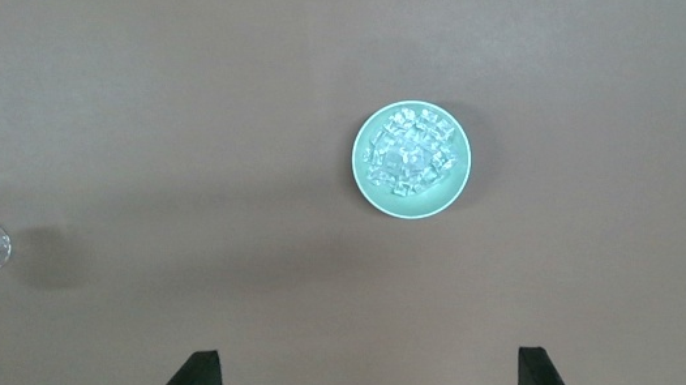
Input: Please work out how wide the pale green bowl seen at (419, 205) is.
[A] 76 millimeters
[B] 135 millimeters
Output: [B] 135 millimeters
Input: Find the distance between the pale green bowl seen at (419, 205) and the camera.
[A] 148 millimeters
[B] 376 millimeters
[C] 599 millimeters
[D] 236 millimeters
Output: [C] 599 millimeters
